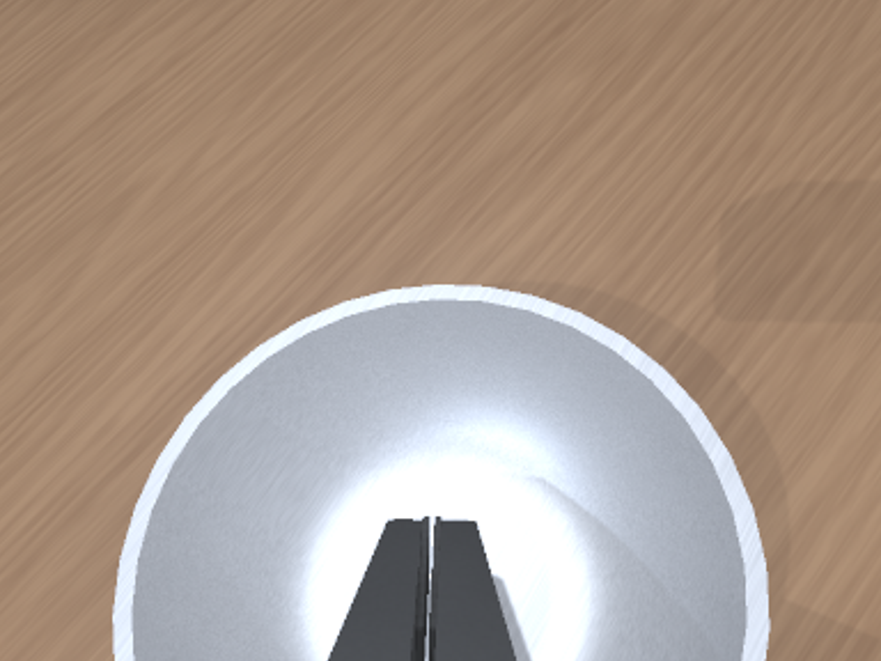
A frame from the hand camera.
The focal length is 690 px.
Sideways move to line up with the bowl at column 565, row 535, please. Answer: right 2.4 centimetres
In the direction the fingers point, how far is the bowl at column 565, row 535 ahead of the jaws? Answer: 1.2 centimetres
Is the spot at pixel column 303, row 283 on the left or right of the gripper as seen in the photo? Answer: left
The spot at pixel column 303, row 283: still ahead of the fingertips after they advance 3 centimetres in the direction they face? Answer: yes
